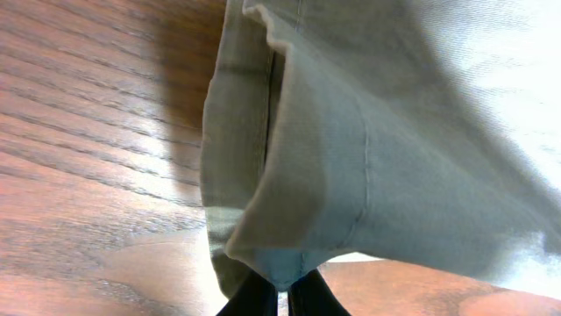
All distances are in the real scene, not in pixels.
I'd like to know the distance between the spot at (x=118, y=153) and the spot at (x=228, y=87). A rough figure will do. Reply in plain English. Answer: That's roughly 2 inches.
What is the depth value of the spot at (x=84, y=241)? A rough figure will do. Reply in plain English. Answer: Estimated at 5 inches.
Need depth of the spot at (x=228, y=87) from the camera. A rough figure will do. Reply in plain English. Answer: Its depth is about 4 inches.
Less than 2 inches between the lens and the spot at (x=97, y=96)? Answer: no
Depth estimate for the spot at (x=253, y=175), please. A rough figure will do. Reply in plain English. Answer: The spot at (x=253, y=175) sits about 4 inches away.
